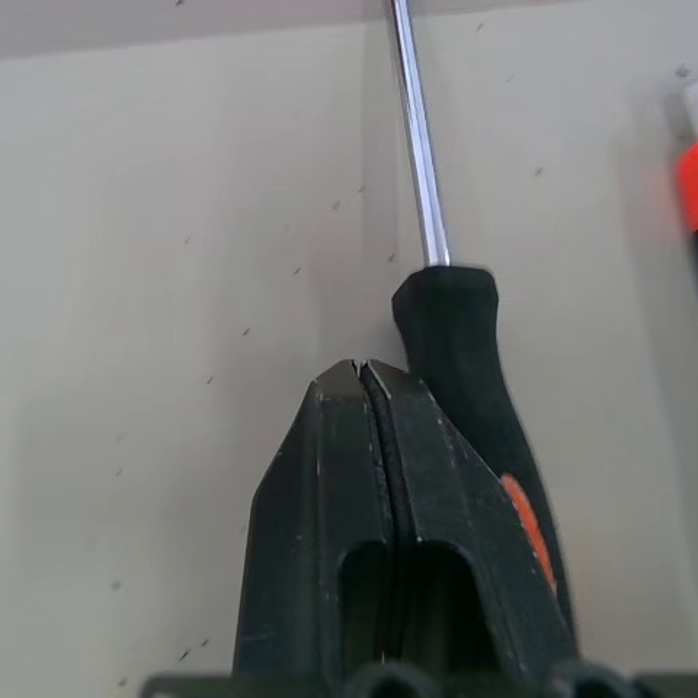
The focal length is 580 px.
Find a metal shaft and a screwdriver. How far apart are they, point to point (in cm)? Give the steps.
Metal shaft: pixel (412, 93), depth ≈ 13.7 cm
Screwdriver: pixel (445, 306), depth ≈ 10.3 cm
Difference in the image plane ≈ 5.4 cm
Depth difference = 13.7 - 10.3 = 3.4 cm
Total distance = sqrt(difference in the image plane^2 + depth difference^2) = sqrt(5.4^2 + 3.4^2) = 6.4 cm
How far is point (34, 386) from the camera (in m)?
0.115
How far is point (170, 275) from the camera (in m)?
0.123
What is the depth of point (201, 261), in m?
0.124
